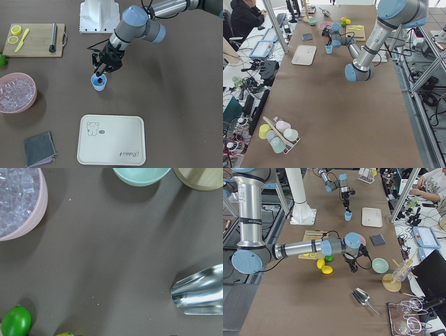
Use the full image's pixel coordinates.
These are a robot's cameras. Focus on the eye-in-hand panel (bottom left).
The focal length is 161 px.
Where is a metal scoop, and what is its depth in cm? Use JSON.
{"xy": [200, 290], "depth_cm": 33.2}
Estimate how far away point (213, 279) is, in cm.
32.8
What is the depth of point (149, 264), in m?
0.357
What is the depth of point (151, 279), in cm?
35.5
